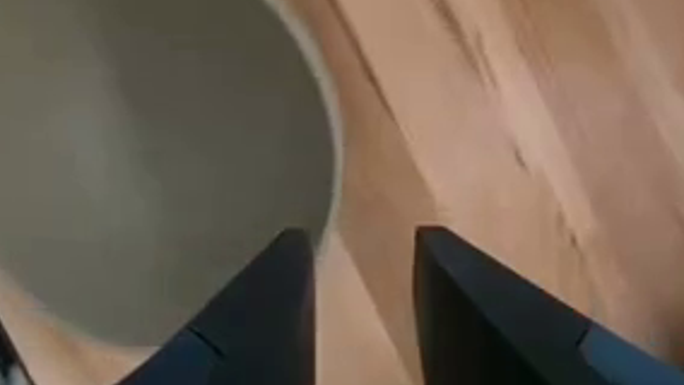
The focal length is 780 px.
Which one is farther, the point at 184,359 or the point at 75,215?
the point at 75,215

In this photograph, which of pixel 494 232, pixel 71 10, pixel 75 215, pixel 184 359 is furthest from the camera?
pixel 75 215

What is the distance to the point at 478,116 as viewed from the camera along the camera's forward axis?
12.29 inches

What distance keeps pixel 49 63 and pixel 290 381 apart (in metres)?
0.28

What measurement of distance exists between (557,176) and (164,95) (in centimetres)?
16.7

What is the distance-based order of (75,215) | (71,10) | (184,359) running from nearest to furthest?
(184,359), (71,10), (75,215)

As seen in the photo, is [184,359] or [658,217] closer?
[184,359]

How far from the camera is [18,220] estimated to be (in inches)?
13.12

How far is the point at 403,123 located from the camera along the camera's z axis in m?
0.32

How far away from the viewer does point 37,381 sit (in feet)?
1.30

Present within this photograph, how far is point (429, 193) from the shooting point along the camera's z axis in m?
0.33

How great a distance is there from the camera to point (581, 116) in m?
0.30

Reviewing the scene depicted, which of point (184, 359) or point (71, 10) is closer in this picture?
point (184, 359)

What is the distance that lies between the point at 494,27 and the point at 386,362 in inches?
6.01

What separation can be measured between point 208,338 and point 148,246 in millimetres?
296

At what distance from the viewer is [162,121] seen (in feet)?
1.11

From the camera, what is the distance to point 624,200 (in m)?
0.31

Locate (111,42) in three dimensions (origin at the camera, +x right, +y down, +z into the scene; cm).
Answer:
(-9.7, -6.3, 32.0)

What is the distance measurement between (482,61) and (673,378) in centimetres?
24.8

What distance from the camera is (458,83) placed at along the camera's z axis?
1.015ft

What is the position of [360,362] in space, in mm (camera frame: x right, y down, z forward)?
(7, 75, 356)

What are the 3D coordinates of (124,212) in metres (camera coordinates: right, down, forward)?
(-0.101, 0.009, 0.359)
